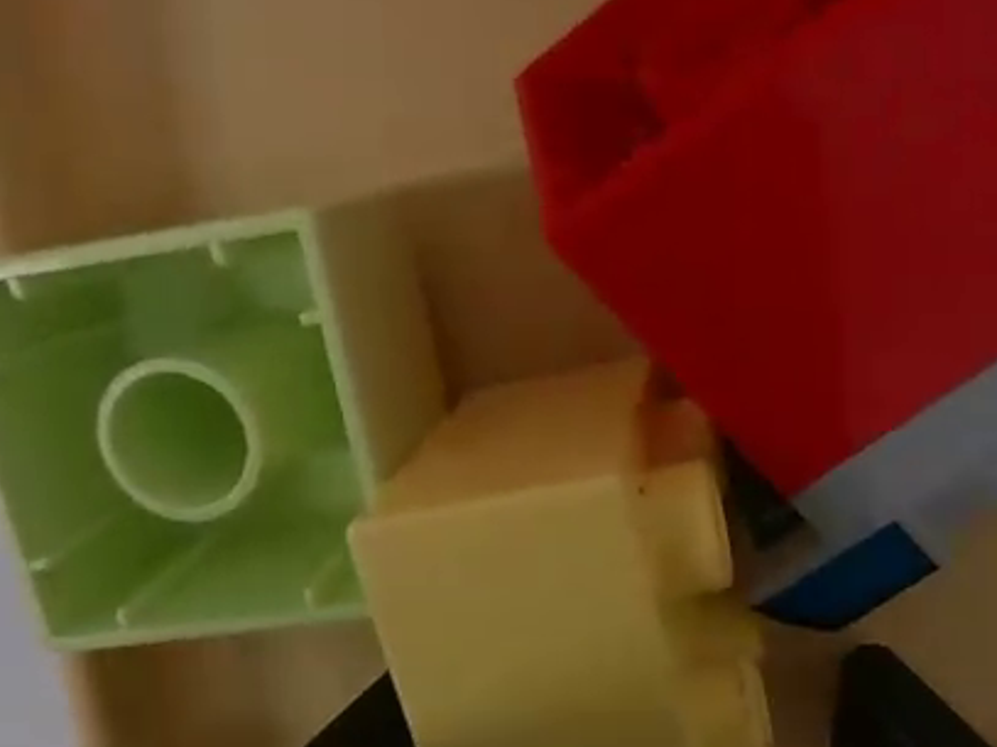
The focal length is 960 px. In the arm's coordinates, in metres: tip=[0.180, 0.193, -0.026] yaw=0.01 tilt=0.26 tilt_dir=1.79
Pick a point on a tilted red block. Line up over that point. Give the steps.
Tilted red block: pixel (887, 180)
Where the gripper would land: (643, 708)
Offset right in the picture ≈ 0.017 m
Offset up in the picture ≈ 0.052 m
Picture right, in the arm's axes = (cos(yaw), sin(yaw)) = (cos(0.01), sin(0.01)) = (1.000, 0.010)
Picture up, in the arm's axes = (-sin(yaw), cos(yaw)) = (-0.010, 1.000)
Move = offset right · picture right + offset up · picture up = 0.017 · (1.000, 0.010) + 0.052 · (-0.010, 1.000) = (0.016, 0.052) m
New position = tip + move = (0.180, 0.193) + (0.016, 0.052) = (0.196, 0.245) m
Length of the move = √(0.016² + 0.052²) = 0.054 m
Lined up before moving (within 0.02 m)? 0.054 ≥ 0.02, so no
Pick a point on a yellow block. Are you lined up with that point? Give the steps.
Yellow block: pixel (542, 672)
Where the gripper would land: (643, 708)
Offset right in the picture ≈ -0.006 m
Offset up in the picture ≈ 0.018 m
Picture right, in the arm's axes = (cos(yaw), sin(yaw)) = (cos(0.01), sin(0.01)) = (1.000, 0.010)
Picture up, in the arm's axes = (-sin(yaw), cos(yaw)) = (-0.010, 1.000)
Move = offset right · picture right + offset up · picture up = -0.006 · (1.000, 0.010) + 0.018 · (-0.010, 1.000) = (-0.006, 0.018) m
New position = tip + move = (0.180, 0.193) + (-0.006, 0.018) = (0.174, 0.211) m
Length of the move = √((-0.006)² + 0.018²) = 0.019 m
Lined up (within 0.02 m)? 0.019 < 0.02, so yes
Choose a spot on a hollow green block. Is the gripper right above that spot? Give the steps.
Hollow green block: pixel (180, 442)
Where the gripper would land: (643, 708)
Offset right in the picture ≈ -0.040 m
Offset up in the picture ≈ 0.029 m
Picture right, in the arm's axes = (cos(yaw), sin(yaw)) = (cos(0.01), sin(0.01)) = (1.000, 0.010)
Picture up, in the arm's axes = (-sin(yaw), cos(yaw)) = (-0.010, 1.000)
Move = offset right · picture right + offset up · picture up = -0.040 · (1.000, 0.010) + 0.029 · (-0.010, 1.000) = (-0.040, 0.029) m
New position = tip + move = (0.180, 0.193) + (-0.040, 0.029) = (0.140, 0.222) m
Length of the move = √((-0.040)² + 0.029²) = 0.049 m
Lined up (within 0.02 m)? 0.049 ≥ 0.02, so no
